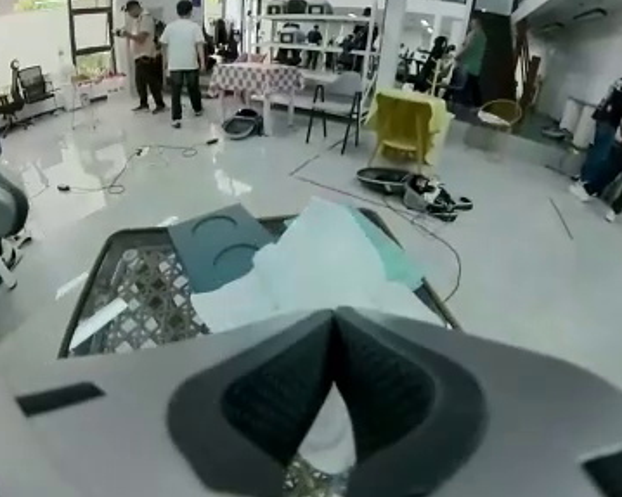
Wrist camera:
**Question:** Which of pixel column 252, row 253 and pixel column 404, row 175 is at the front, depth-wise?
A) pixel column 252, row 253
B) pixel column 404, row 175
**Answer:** A

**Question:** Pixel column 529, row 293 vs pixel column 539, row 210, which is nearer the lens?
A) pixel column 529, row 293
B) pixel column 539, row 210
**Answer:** A

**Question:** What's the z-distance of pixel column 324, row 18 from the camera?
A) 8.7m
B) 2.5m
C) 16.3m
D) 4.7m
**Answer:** B

